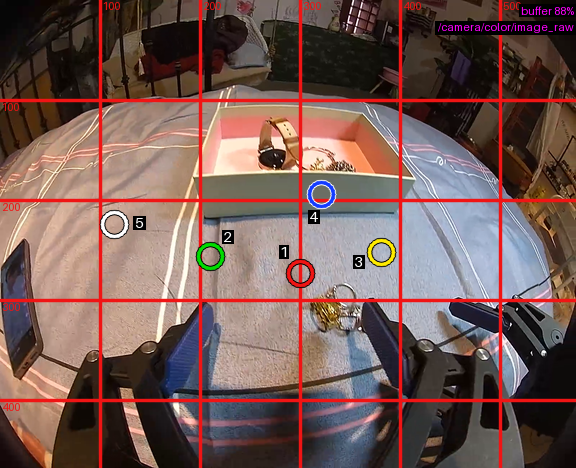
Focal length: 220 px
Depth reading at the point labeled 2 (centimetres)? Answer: 17.0
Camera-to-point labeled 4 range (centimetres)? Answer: 18.6
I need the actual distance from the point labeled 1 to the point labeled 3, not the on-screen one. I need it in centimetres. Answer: 7.9
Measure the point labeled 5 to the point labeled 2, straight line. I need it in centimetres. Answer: 11.4
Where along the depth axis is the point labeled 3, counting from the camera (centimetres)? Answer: 18.6
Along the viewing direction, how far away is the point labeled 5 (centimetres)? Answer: 17.0
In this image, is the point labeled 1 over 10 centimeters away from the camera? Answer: Yes
